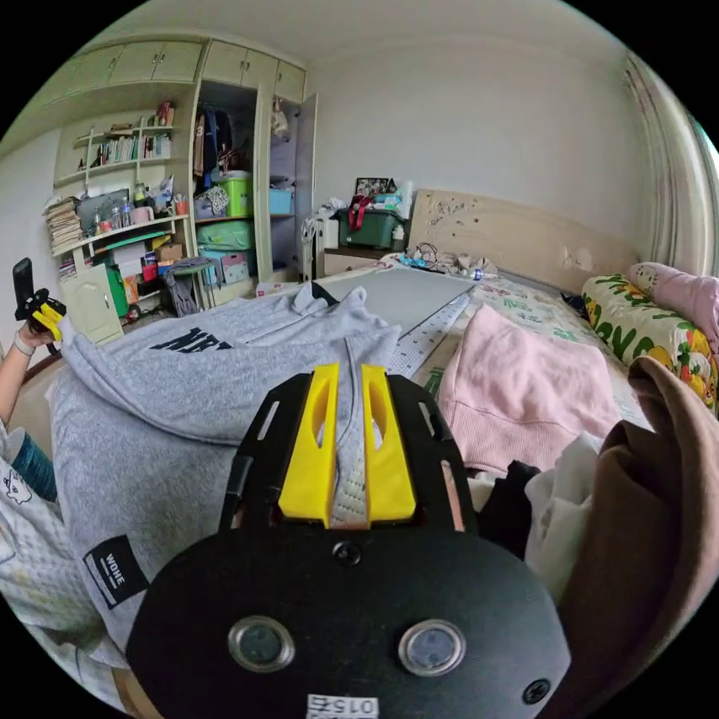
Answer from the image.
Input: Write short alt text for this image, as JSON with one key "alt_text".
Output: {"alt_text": "Wide-angle view of a gripper with yellow fingers over clothes on a bed, with shelves and an open wardrobe behind"}
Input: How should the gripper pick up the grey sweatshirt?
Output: Pinch a single edge of the fabric gently and lift slowly so it doesn't bunch up or drag the other clothes.
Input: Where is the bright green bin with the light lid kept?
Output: on a shelf in the open wardrobe
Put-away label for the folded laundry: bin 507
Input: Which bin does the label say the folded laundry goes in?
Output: The folded laundry goes in bin 507.
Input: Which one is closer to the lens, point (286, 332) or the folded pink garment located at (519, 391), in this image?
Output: The folded pink garment located at (519, 391), I think.
